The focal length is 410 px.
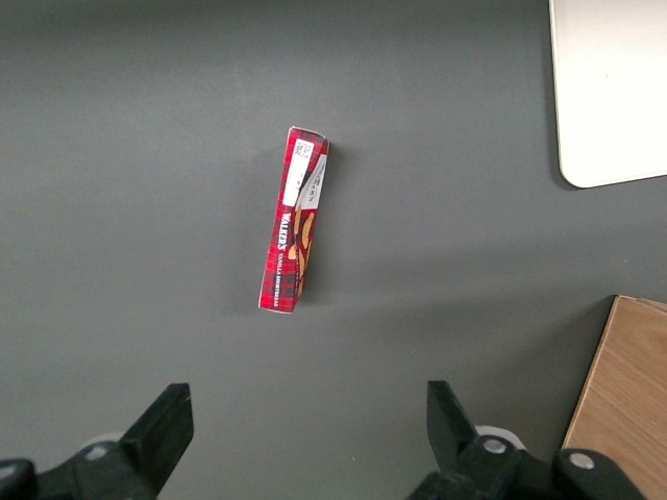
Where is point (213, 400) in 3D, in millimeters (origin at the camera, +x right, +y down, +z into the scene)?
(-187, 220, 611)

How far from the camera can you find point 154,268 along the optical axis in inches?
22.56

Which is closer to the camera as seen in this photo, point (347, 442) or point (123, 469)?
point (123, 469)

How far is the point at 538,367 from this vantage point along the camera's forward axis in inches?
22.98

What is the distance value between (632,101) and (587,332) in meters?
0.312

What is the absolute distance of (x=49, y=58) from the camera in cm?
52.3

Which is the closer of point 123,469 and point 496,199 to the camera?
point 123,469

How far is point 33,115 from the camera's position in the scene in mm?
537

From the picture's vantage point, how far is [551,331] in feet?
1.879

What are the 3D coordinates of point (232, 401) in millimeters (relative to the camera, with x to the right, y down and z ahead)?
(-157, 221, 610)

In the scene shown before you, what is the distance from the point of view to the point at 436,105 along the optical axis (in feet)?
1.706

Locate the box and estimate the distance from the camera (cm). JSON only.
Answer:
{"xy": [295, 220], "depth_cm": 47.6}

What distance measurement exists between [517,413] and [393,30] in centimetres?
56.2

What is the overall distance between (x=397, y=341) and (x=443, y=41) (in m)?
0.404

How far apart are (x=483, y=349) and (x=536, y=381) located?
0.095 meters

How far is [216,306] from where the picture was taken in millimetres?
582

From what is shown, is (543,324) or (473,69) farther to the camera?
(543,324)

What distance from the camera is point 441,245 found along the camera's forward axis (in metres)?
0.555
